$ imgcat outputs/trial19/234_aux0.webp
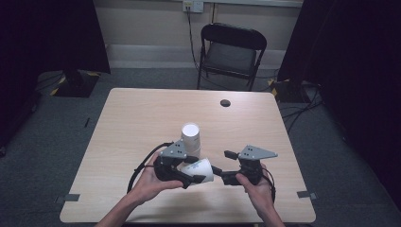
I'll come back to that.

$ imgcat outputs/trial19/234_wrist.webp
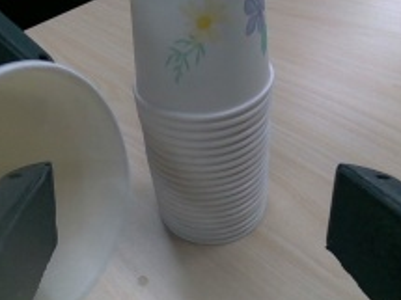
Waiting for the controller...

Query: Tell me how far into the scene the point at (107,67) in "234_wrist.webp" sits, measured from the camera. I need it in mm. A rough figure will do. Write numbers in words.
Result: four hundred thirty-three millimetres
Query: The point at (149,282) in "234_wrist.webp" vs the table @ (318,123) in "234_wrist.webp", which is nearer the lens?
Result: the point at (149,282) in "234_wrist.webp"
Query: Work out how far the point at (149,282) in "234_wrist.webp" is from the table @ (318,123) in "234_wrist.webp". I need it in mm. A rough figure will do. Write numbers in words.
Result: one hundred eighty-four millimetres
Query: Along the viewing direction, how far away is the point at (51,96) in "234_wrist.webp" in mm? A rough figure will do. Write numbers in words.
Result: one hundred thirty-six millimetres
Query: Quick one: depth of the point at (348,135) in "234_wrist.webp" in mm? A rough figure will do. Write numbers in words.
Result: three hundred twenty-one millimetres
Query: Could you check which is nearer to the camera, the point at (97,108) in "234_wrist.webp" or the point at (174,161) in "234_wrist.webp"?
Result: the point at (97,108) in "234_wrist.webp"
